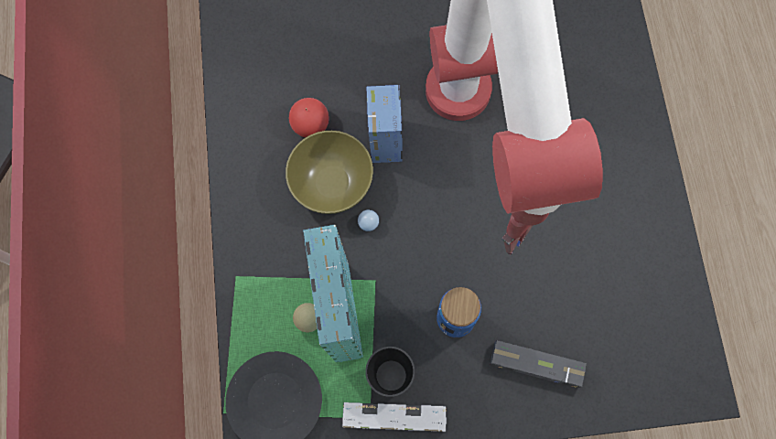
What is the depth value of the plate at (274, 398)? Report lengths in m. 1.47 m
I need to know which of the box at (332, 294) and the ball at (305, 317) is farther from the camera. The ball
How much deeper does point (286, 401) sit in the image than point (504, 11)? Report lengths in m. 0.52 m
